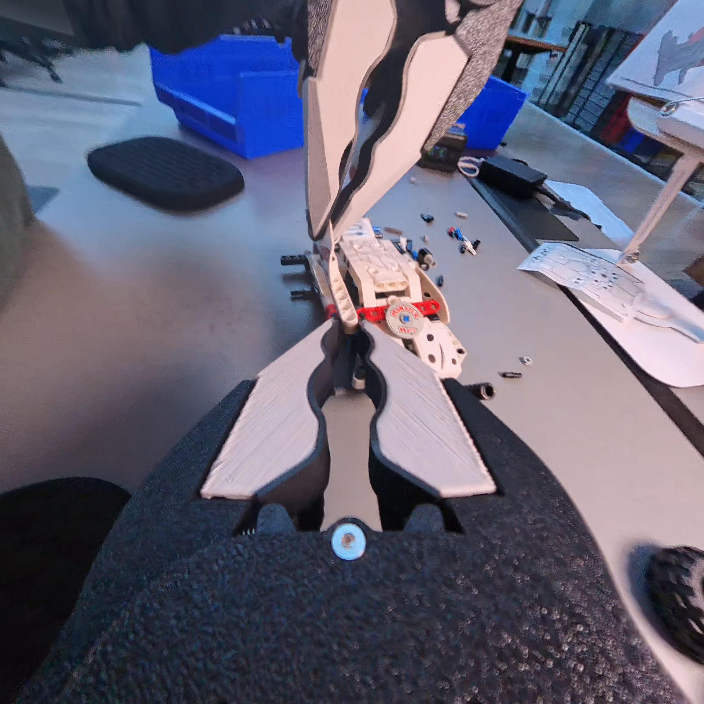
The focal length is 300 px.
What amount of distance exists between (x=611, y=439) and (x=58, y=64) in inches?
183.79

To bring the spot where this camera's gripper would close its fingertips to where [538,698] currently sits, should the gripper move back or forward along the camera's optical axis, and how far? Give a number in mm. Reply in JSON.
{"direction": "back", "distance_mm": 116}

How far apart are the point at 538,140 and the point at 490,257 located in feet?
14.083

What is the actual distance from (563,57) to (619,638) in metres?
6.543

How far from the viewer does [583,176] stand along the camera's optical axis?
287.0 cm

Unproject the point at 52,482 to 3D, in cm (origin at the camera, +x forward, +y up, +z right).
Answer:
(15.5, -6.9, -15.7)

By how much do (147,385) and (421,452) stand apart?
213mm

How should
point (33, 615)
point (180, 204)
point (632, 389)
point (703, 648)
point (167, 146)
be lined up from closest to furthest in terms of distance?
1. point (33, 615)
2. point (703, 648)
3. point (632, 389)
4. point (180, 204)
5. point (167, 146)

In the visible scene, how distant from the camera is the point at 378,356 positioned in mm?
108

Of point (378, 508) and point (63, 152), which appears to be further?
point (63, 152)

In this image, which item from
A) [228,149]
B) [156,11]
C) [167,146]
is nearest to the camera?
[156,11]

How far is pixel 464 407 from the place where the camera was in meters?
0.086

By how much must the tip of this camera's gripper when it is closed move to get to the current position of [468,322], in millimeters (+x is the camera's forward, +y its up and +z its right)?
(148, 16, 119)

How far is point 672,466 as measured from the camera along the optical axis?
231mm

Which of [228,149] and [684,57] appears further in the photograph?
[228,149]

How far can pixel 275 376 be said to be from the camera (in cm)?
9.7

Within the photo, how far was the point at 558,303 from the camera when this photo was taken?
343mm

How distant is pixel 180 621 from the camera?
0.043 metres

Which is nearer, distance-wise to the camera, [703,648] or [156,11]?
[703,648]

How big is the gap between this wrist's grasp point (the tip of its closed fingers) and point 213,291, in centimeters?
18.5

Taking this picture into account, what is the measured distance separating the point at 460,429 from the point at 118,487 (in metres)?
0.189

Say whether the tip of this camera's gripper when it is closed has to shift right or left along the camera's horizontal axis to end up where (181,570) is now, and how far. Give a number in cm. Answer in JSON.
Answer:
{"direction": "left", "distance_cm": 2.8}

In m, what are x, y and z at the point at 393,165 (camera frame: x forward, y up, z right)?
(0.146, 0.092, 0.020)

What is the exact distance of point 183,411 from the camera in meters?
0.203

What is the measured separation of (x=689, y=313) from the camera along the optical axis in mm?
356

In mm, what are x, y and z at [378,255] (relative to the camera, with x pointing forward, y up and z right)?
(201, 66, 18)

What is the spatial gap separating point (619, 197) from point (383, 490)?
3786mm
